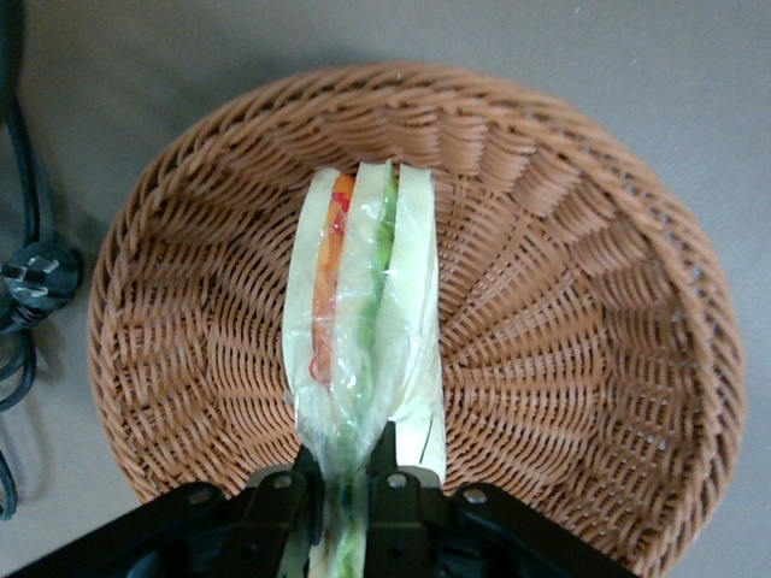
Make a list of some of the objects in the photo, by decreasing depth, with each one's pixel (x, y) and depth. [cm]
1. black power plug: [41, 278]; 25.1 cm
2. brown wicker basket: [592, 352]; 23.0 cm

